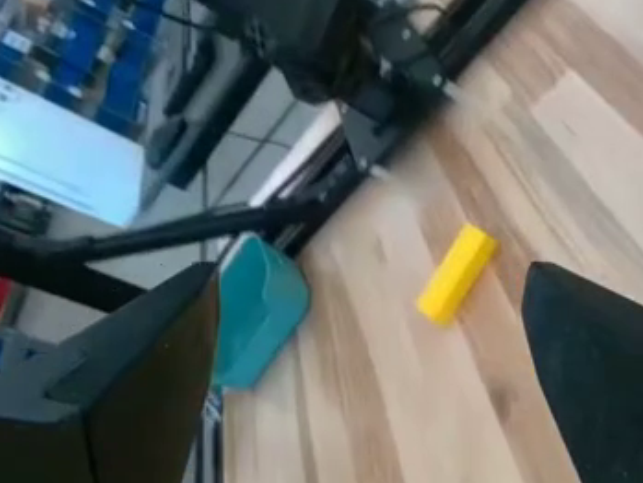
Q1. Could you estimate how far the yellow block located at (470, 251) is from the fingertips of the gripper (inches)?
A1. 13.5 inches

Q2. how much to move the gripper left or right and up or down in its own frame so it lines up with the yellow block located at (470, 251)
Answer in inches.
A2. 4.0 inches to the right, then 5.5 inches down

